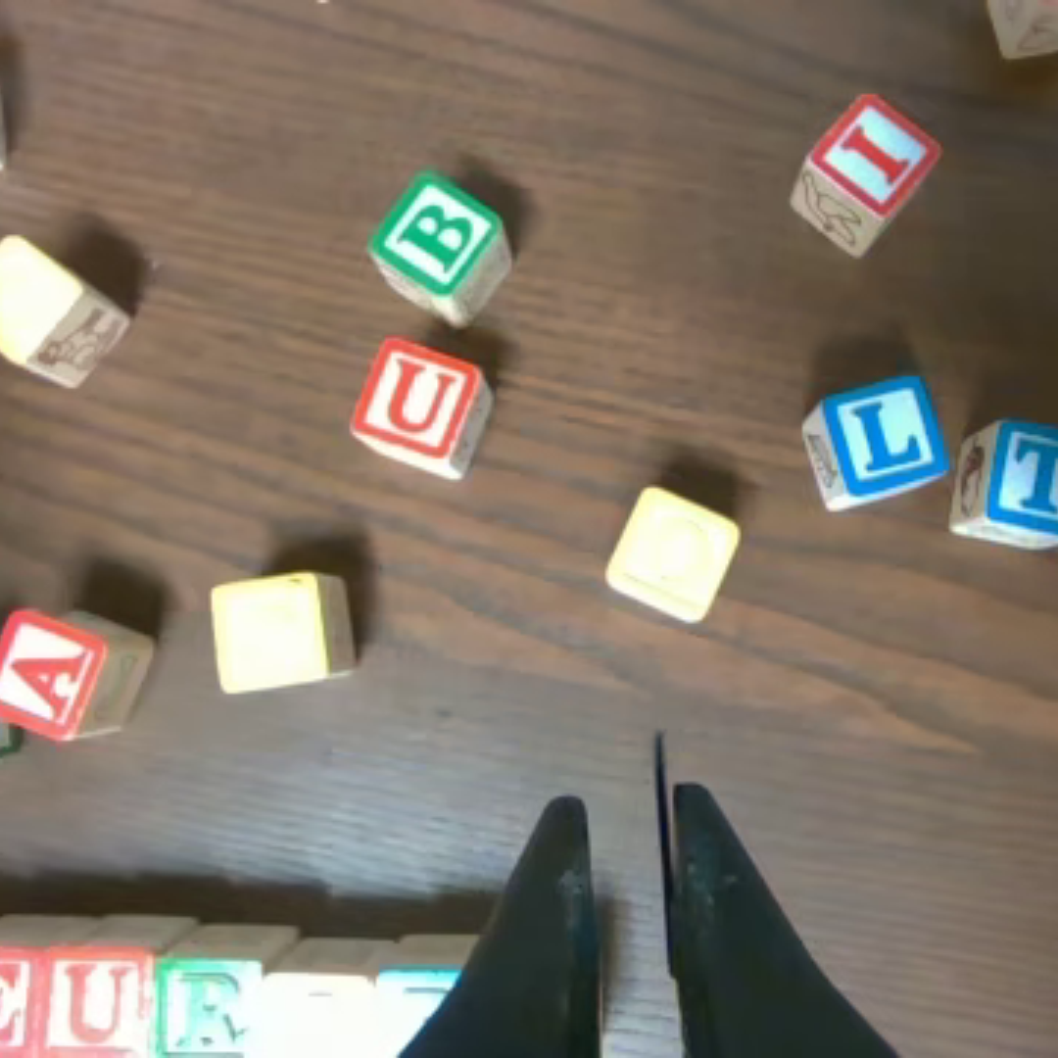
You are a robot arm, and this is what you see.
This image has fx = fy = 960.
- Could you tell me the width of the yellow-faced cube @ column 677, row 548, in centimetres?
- 3.0 cm
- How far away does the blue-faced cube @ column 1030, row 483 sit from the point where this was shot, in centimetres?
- 26.7 cm
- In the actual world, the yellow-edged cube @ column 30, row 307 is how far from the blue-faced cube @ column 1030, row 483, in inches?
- 11.5 in
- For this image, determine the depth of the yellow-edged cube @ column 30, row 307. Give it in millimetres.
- 276 mm
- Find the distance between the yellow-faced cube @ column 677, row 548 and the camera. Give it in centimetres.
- 26.6 cm
